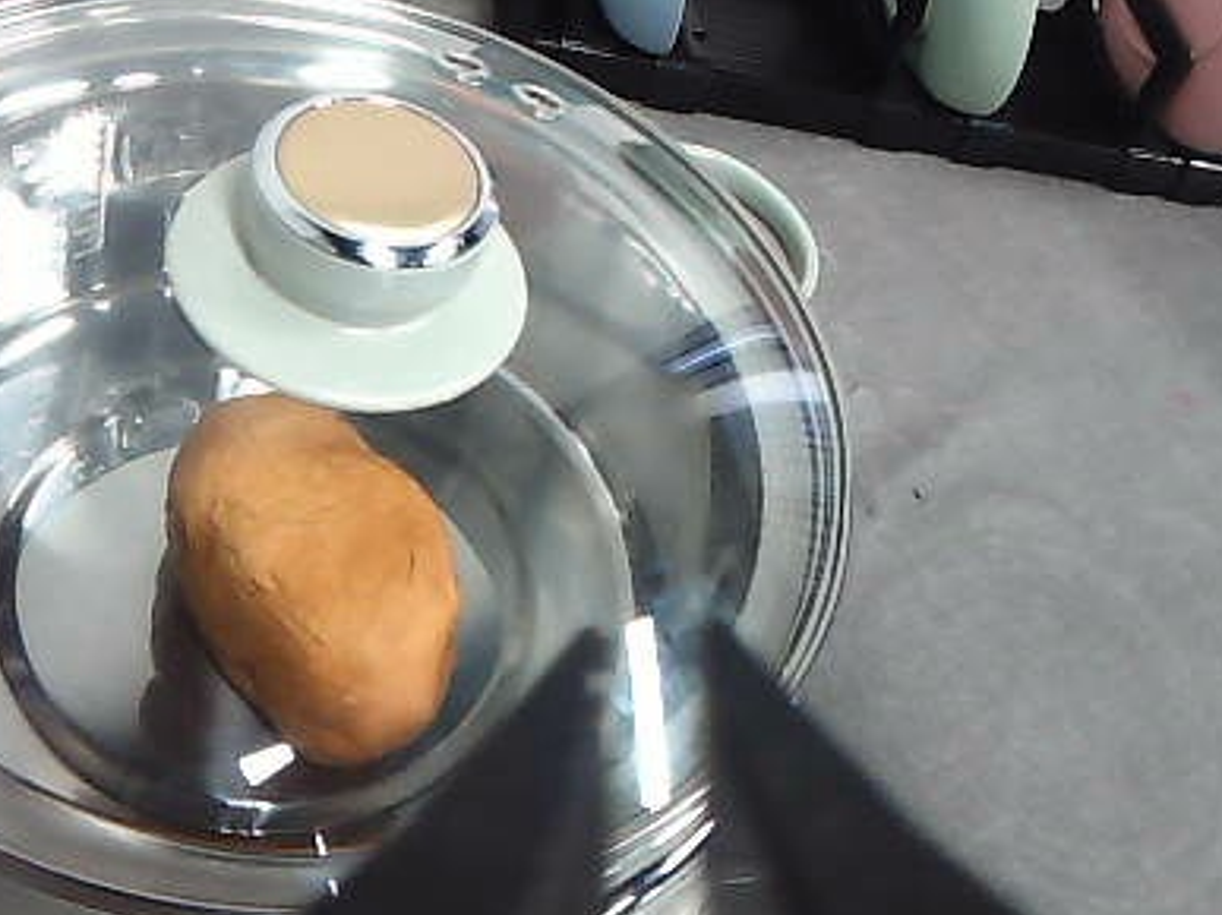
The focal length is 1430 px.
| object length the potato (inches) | 3 |
